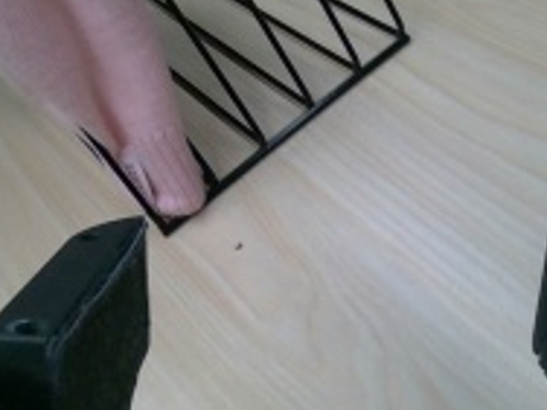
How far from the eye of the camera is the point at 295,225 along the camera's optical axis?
0.920 feet

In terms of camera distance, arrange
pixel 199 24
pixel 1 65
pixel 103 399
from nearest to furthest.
pixel 103 399 → pixel 1 65 → pixel 199 24

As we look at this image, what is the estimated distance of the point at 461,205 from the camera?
263mm

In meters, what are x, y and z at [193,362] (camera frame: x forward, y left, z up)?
(0.255, 0.032, -0.063)

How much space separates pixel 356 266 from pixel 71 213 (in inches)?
6.05

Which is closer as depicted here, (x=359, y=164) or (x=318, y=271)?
(x=318, y=271)

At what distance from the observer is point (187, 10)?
1.321 ft

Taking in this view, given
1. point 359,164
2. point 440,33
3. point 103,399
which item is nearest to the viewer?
point 103,399

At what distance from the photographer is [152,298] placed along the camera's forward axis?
280 millimetres

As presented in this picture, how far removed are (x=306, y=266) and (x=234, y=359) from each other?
0.049 meters

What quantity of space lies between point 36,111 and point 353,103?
0.197m

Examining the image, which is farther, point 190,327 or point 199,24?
point 199,24

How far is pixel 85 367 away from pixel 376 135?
24.0 cm

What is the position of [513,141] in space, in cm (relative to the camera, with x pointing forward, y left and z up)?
(27.4, -10.5, 2.8)

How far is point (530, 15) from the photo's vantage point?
0.316 m

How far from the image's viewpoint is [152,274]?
287 mm

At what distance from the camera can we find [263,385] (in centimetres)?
24.1

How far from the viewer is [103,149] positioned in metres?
0.274

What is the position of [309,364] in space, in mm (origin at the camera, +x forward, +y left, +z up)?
(240, -14, -61)

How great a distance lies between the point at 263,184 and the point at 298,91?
2.38 inches

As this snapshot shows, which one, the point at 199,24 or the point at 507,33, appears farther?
the point at 199,24

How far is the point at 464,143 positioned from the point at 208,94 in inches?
5.59

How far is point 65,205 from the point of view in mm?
331
